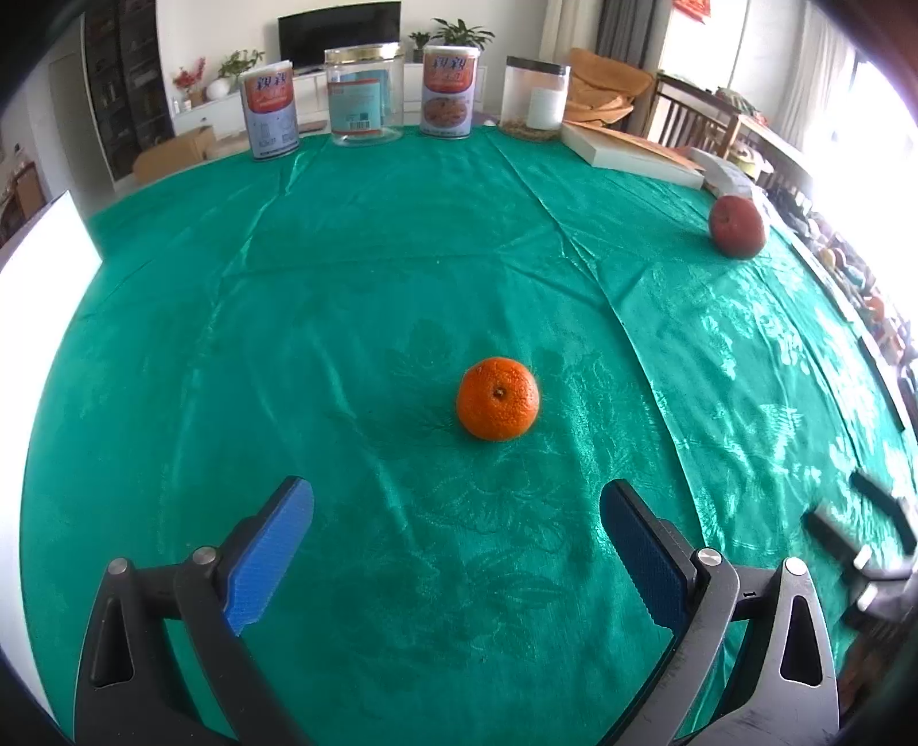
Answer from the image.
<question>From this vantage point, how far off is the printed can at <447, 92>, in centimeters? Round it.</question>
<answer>About 29 cm from the camera.</answer>
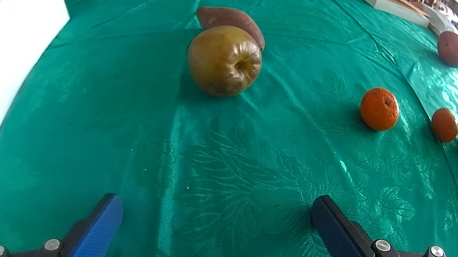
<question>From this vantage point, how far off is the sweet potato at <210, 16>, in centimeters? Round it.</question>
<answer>About 17 cm from the camera.</answer>
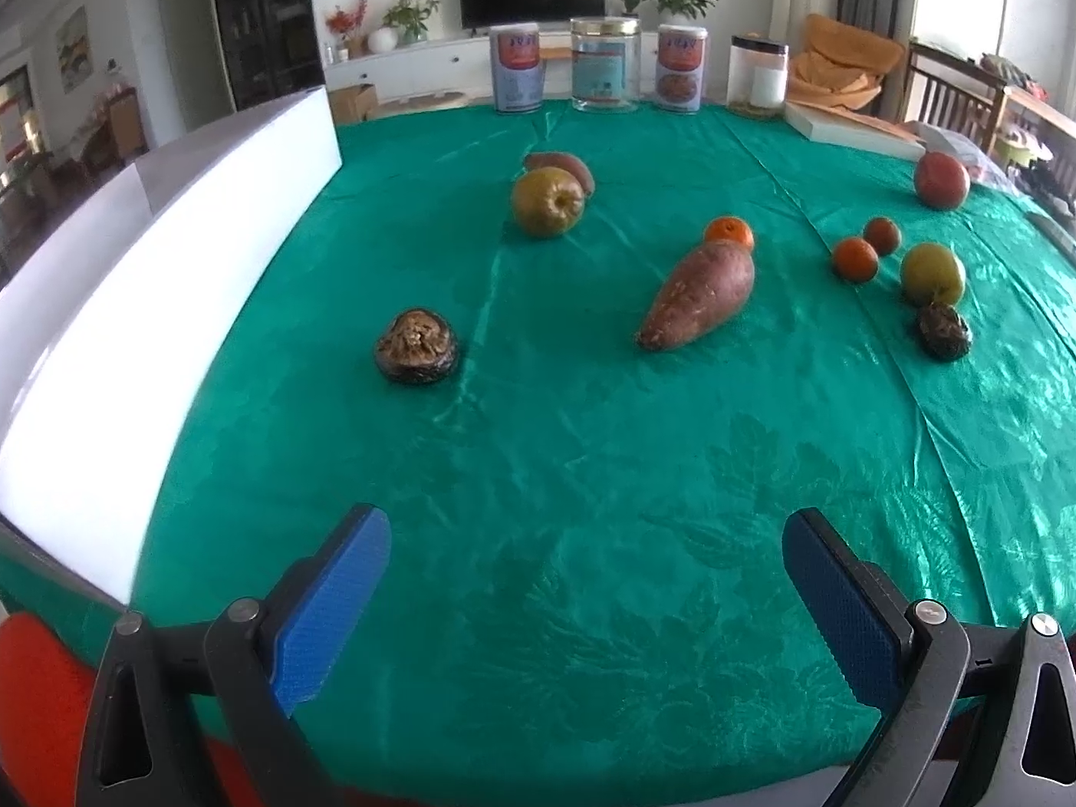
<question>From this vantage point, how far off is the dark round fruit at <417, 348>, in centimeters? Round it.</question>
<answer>About 20 cm from the camera.</answer>
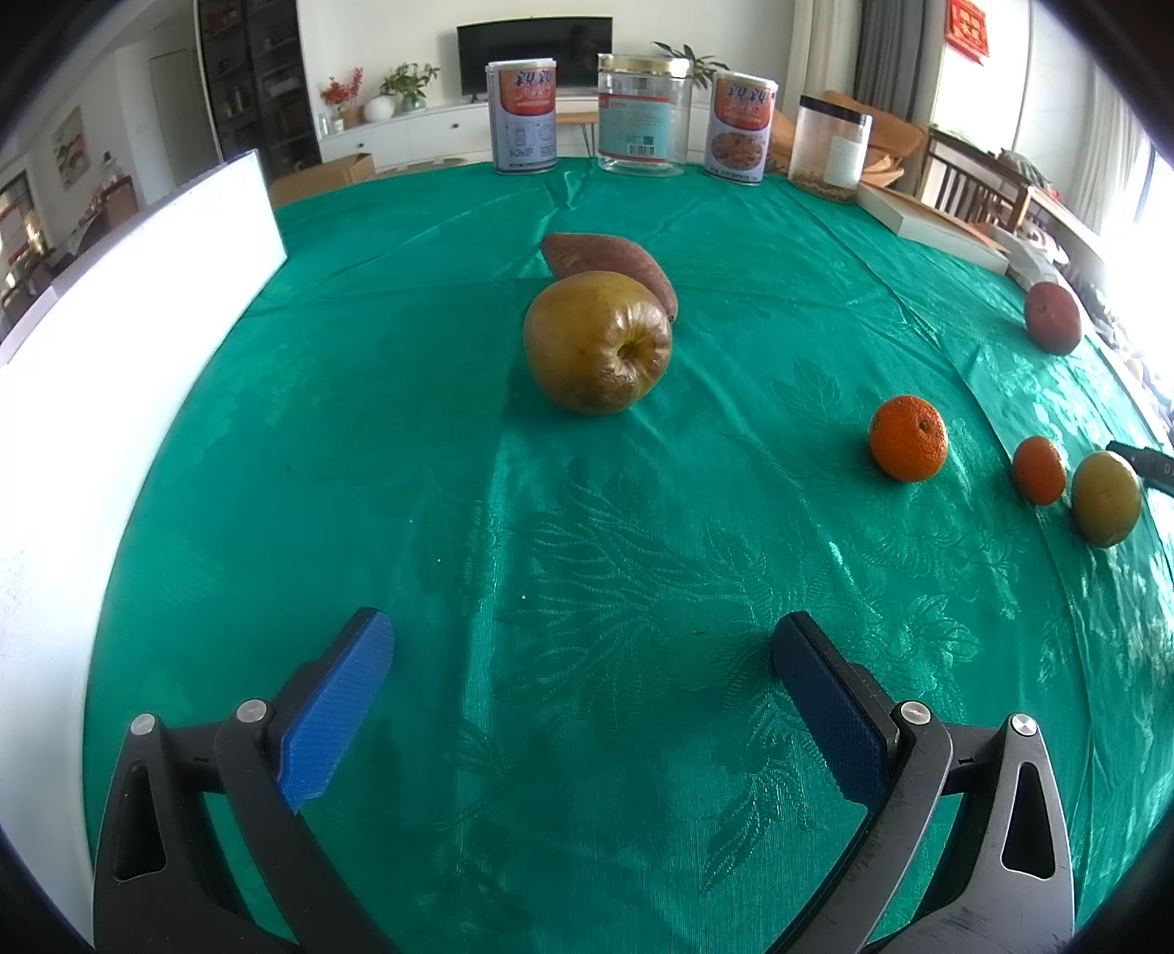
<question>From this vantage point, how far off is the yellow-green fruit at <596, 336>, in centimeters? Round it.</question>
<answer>About 12 cm from the camera.</answer>
